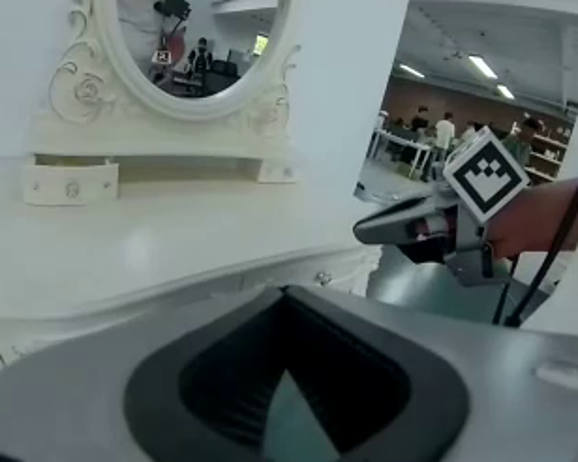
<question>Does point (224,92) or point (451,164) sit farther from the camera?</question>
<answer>I think point (224,92).</answer>
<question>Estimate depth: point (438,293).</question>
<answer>Roughly 2108 mm from the viewpoint.</answer>
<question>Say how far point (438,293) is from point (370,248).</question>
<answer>Roughly 1672 mm in a straight line.</answer>
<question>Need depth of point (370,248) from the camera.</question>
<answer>782 mm.</answer>
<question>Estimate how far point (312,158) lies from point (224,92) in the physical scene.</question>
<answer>The distance is about 479 mm.</answer>
